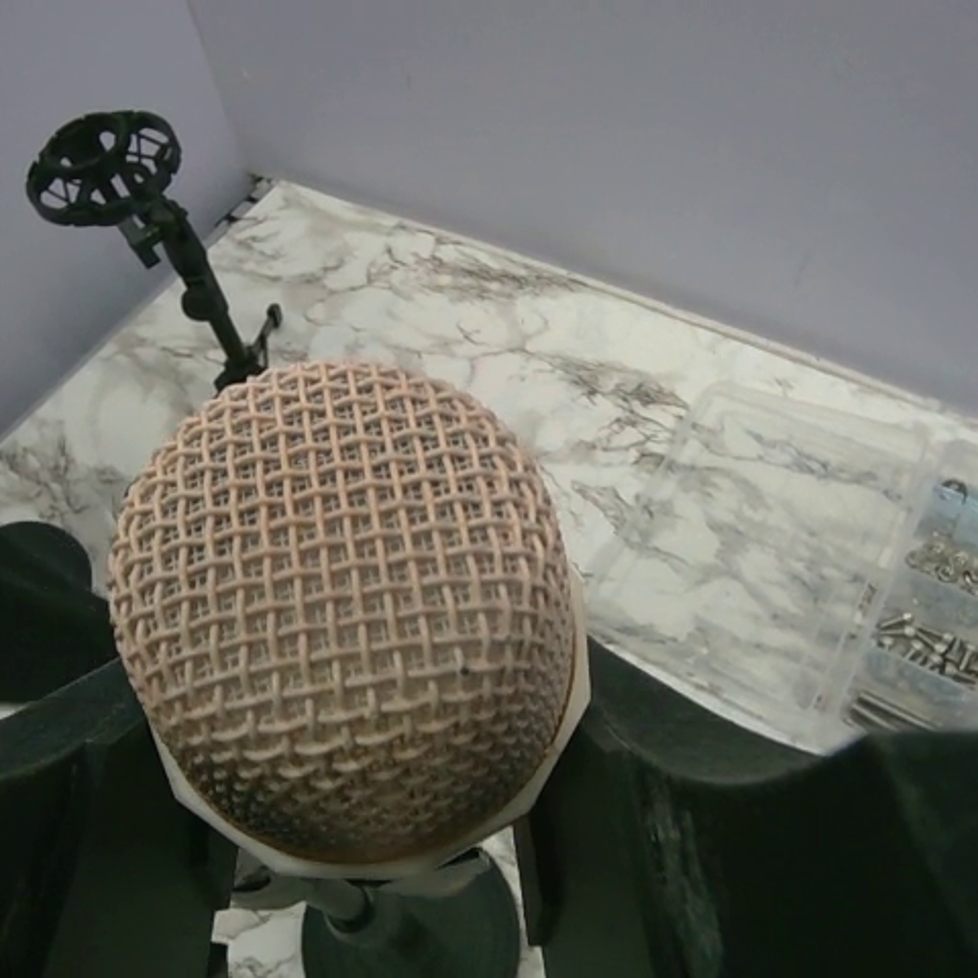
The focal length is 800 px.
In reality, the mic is 44 mm wide.
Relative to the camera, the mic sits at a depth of 70 mm.
